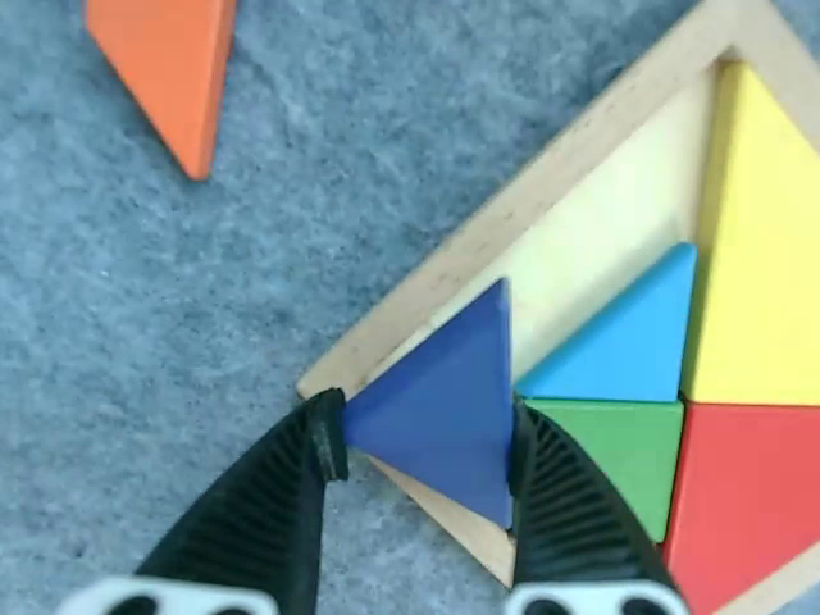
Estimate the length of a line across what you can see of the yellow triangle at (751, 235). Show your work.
Real span: about 6.7 cm
Opposite edges: (751, 69), (751, 402)
Apparent span = 402 - 69 = 333 px
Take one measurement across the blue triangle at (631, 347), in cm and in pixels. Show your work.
Real span: about 2.5 cm
Opposite edges: (600, 311), (675, 399)
Apparent span = sqrt((675 - 600)^2 + (399 - 311)^2) = 116 px
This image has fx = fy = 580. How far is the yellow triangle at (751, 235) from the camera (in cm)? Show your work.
Depth = focal length * real span / apparent span = 580 * 6.7 / 333 = 11.7 cm
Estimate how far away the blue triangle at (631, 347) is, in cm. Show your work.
Depth = focal length * real span / apparent span = 580 * 2.5 / 116 = 12.5 cm
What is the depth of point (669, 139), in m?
0.117
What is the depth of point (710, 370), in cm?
12.2
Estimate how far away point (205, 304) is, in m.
0.132
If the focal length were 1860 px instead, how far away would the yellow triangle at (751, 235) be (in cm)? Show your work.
Depth = focal length * real span / apparent span = 1860 * 6.7 / 333 = 37.4 cm
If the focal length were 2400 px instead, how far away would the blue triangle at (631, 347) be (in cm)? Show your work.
Depth = focal length * real span / apparent span = 2400 * 2.5 / 116 = 51.7 cm
